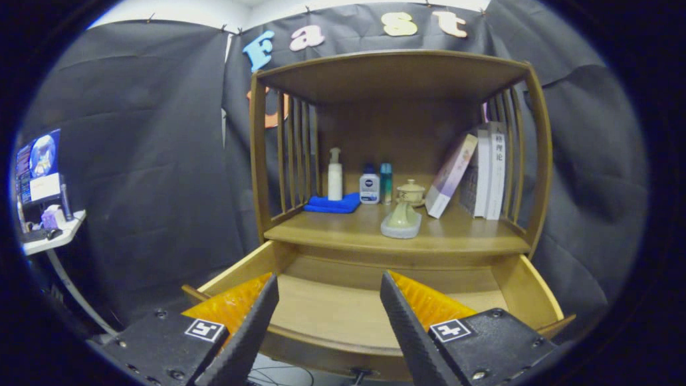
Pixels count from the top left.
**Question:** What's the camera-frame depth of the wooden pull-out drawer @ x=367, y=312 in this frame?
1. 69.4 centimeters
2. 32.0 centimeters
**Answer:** 2. 32.0 centimeters

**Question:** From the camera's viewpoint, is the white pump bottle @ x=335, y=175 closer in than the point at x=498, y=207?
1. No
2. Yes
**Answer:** 1. No

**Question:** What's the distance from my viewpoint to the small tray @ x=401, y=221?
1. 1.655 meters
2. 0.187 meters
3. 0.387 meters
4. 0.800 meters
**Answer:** 3. 0.387 meters

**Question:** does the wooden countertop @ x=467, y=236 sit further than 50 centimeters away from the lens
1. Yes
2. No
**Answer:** 2. No

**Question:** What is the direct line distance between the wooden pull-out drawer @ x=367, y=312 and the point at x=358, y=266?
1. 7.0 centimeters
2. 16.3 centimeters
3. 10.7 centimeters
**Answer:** 2. 16.3 centimeters

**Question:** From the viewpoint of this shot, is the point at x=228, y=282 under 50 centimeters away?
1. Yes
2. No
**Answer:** 1. Yes

